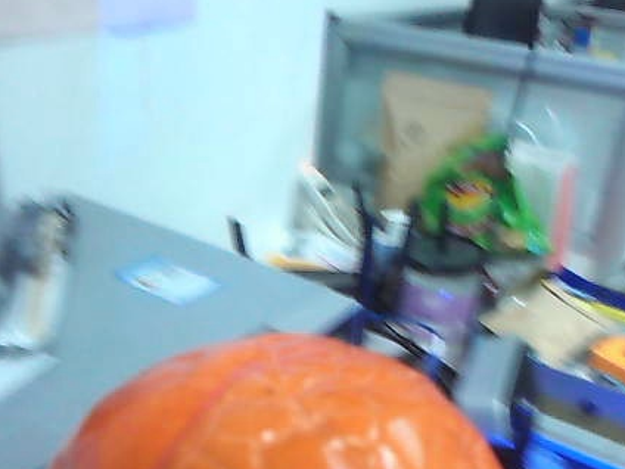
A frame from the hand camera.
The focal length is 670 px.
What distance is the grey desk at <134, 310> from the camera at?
44.9 centimeters

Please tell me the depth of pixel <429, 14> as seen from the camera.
157.6 centimeters

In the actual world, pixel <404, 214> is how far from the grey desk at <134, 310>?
71.1 centimeters

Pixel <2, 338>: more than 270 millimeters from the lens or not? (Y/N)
Y

